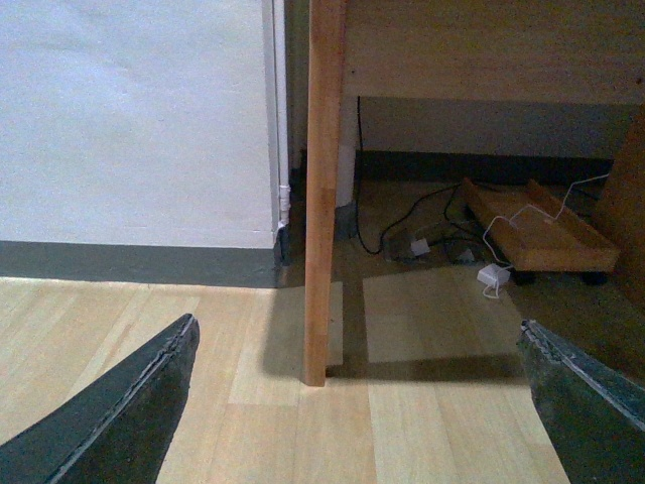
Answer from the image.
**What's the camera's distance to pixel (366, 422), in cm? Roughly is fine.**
approximately 66 cm

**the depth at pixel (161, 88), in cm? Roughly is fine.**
approximately 75 cm

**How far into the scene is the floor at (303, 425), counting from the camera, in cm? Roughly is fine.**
approximately 66 cm

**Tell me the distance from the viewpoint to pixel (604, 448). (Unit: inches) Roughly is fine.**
approximately 3 in

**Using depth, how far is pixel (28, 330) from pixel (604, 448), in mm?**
approximately 1018 mm

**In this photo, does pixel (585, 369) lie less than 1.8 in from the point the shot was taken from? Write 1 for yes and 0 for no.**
0

